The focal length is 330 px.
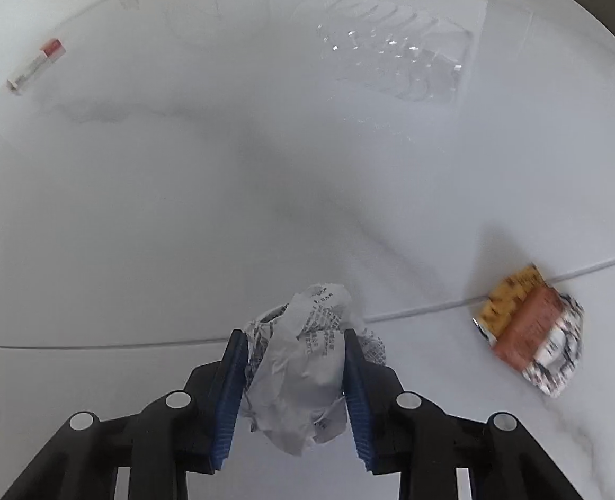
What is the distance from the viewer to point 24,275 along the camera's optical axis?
0.634ft

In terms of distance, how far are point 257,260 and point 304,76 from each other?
0.154 metres

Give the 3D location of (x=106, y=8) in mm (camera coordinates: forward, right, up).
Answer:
(431, -399, 499)

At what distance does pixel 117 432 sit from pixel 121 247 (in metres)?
0.152

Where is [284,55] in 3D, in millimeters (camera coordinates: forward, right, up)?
(244, -18, 167)

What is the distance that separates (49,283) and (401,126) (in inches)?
10.84

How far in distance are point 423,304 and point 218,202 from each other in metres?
0.130

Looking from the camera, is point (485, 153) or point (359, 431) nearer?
point (359, 431)

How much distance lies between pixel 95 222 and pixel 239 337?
16.7 cm

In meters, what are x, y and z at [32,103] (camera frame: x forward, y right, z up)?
(0.316, -0.402, 0.223)

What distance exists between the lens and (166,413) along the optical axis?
68mm

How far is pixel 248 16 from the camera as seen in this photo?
0.938ft

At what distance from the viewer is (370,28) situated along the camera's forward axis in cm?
17.5

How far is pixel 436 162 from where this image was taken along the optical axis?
0.185 metres

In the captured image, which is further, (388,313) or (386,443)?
(388,313)

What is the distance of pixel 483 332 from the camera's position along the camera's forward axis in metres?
0.141

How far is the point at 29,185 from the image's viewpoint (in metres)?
0.235

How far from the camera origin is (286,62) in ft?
0.784

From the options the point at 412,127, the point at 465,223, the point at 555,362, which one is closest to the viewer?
the point at 555,362

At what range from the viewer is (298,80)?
0.227 meters

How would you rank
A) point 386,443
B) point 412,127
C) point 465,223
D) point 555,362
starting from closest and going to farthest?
1. point 386,443
2. point 555,362
3. point 465,223
4. point 412,127

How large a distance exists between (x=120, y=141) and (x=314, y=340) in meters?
0.234

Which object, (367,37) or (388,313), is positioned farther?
(367,37)
